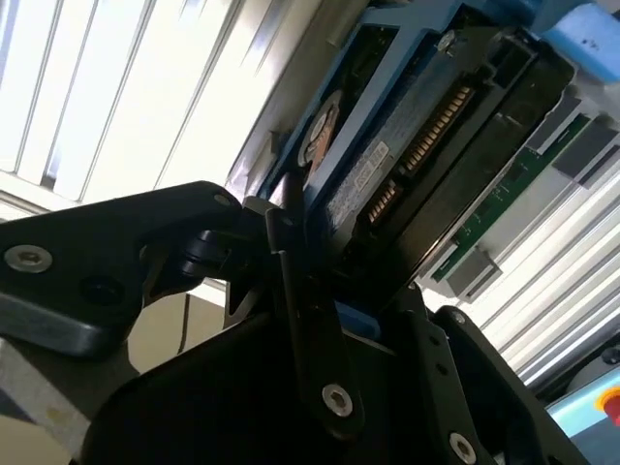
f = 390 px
Is the gap between the camera and the spot at pixel (61, 350) smaller than 1 inch?
No

What is the depth value of the spot at pixel (524, 75) in inches? Reply in plain English.
3.5 inches, roughly.

The spot at pixel (32, 386) or the spot at pixel (188, 224): which one is farther away from the camera? Reply in plain English.
The spot at pixel (188, 224) lies farther out.

Estimate the camera's range to the spot at pixel (304, 348). [inches] Reply in plain English.
Maybe 3.0 inches.

Find the depth of the spot at pixel (231, 197). [inches] Reply in plain English.
The spot at pixel (231, 197) sits about 4.6 inches away.

distance from camera to the spot at pixel (611, 283) in inches? Reply in plain English.
Estimated at 12.7 inches.

Estimate the distance that separates the spot at pixel (188, 224) and the spot at pixel (231, 197). [inches] Reply in plain English.
About 0.8 inches.

